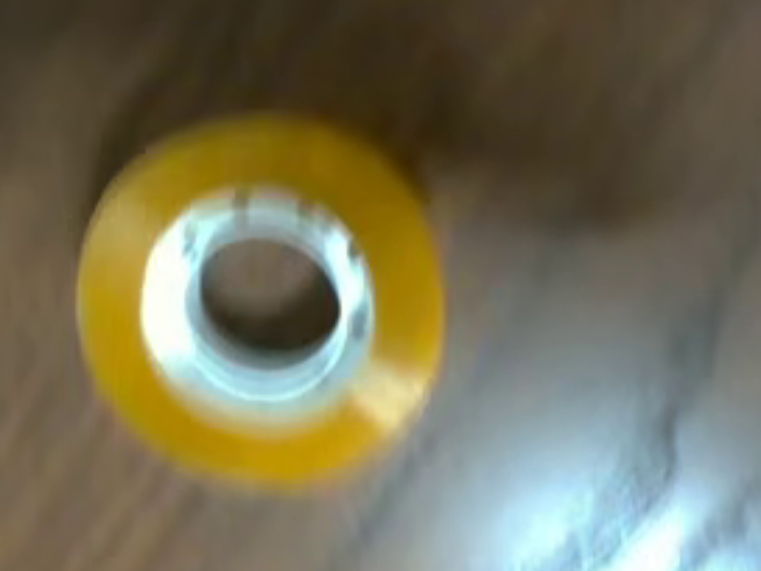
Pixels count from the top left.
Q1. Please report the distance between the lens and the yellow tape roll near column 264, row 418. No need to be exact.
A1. ~0.14m

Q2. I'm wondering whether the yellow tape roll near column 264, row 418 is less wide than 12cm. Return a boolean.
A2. true

